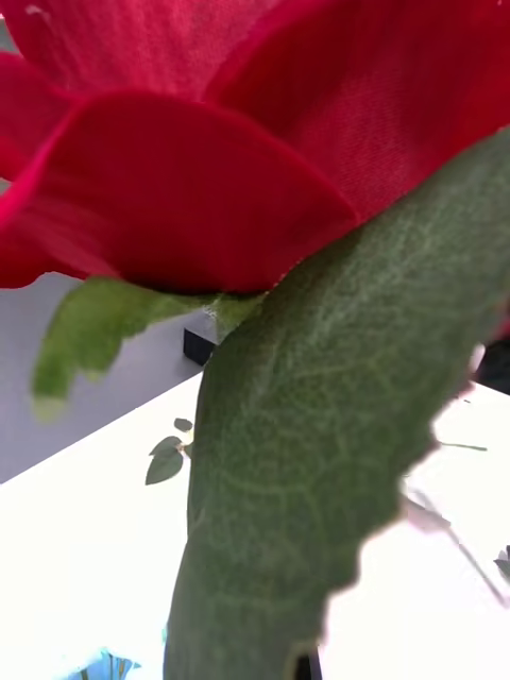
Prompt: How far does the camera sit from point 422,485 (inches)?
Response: I'd estimate 25.3 in.

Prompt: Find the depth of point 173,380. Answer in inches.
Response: Close to 93.1 in.

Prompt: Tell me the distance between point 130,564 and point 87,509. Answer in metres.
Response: Roughly 0.102 m in a straight line.

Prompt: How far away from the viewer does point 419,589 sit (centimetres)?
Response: It's roughly 49.2 cm from the lens.

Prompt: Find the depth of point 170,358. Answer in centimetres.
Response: Estimated at 257.4 cm.

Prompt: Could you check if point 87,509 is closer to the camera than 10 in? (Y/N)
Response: N

